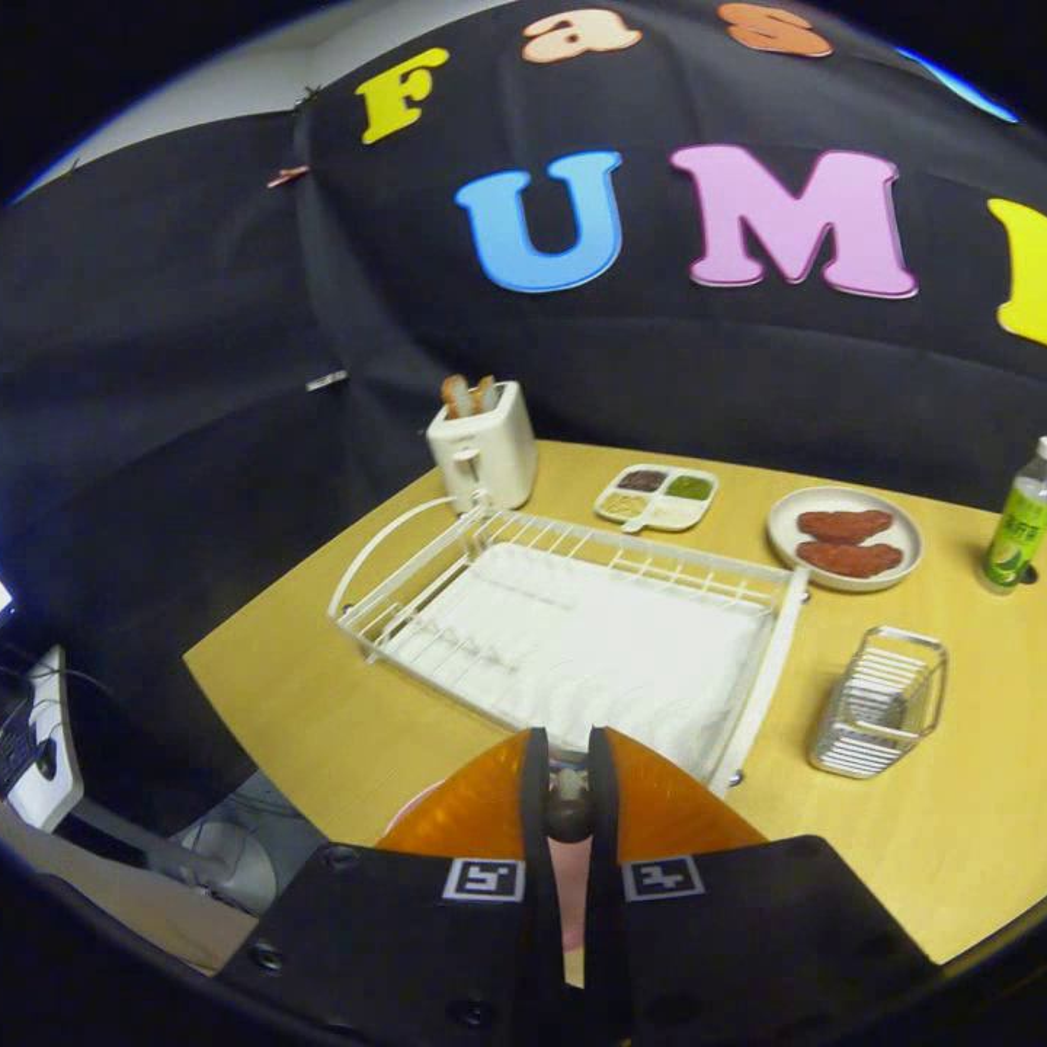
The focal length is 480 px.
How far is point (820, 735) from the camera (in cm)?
30.3
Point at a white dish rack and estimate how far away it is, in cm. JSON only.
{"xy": [576, 627], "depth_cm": 47.3}
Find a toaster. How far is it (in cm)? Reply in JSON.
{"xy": [482, 444], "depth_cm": 61.7}
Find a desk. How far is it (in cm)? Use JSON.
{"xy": [329, 713], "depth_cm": 41.6}
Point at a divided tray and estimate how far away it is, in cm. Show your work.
Position in the image: (656, 496)
Edges: (598, 498), (713, 498)
Apparent size = 713 − 598 = 115 px
True size ≈ 16.2 cm
Distance from the camera = focal length × true size / apparent size = 480 × 16.2 / 115 = 67.6 cm
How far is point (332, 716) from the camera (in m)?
0.41
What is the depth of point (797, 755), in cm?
31.4
